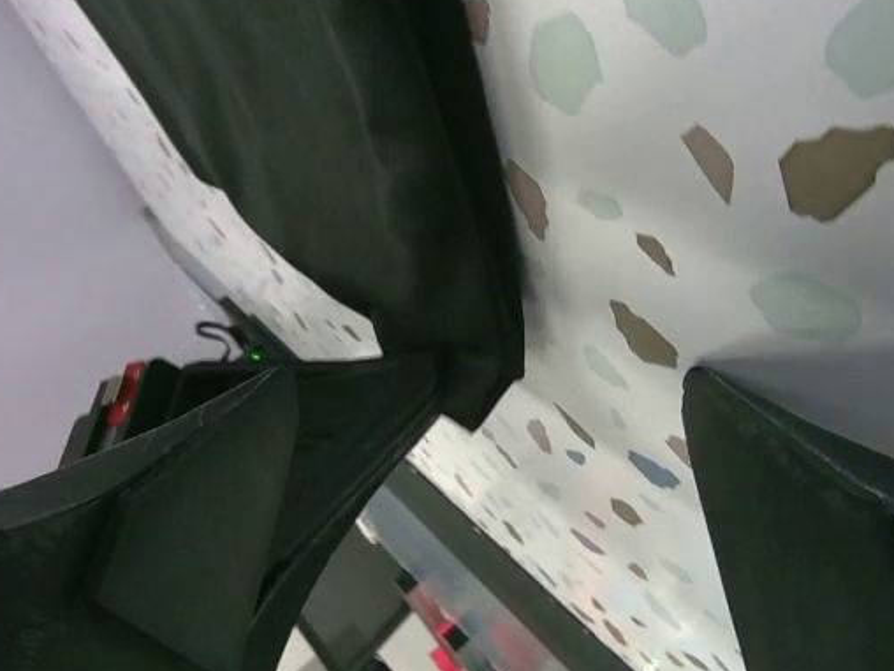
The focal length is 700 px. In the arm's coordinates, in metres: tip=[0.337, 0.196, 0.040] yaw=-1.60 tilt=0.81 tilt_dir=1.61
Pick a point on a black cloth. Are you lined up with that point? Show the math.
Black cloth: pixel (277, 2)
Going straight down, the gripper lands at: (589, 296)
Offset right in the picture ≈ -0.097 m
Offset up in the picture ≈ 0.038 m
Picture right, in the arm's axes = (cos(yaw), sin(yaw)) = (cos(-1.60), sin(-1.60)) = (-0.029, -1.000)
Picture up, in the arm's axes = (-sin(yaw), cos(yaw)) = (1.000, -0.029)
Move = offset right × picture right + offset up × picture up = -0.097 × (-0.029, -1.000) + 0.038 × (1.000, -0.029) = (0.041, 0.096) m
New position = tip + move = (0.337, 0.196) + (0.041, 0.096) = (0.378, 0.292) m
Length of the move = √(0.041² + 0.096²) = 0.104 m
Lined up (within 0.02 m)? 0.104 ≥ 0.02, so no
